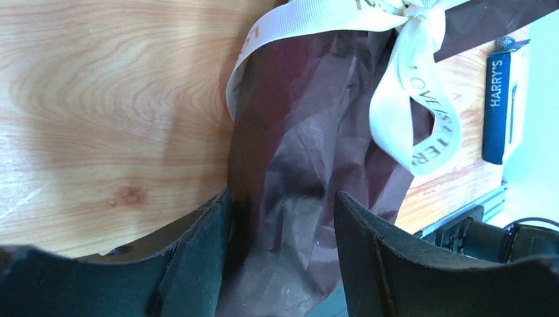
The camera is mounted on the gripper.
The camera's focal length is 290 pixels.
The distance between the lens and point (55,60) is 4.7 inches.
From point (435,226) to point (54,216) it is 17.9 inches.
In the real scene, point (281,128) and point (267,18) are separated by 2.4 inches, point to point.
The distance of point (55,60) from point (72,123) is about 1.1 inches.
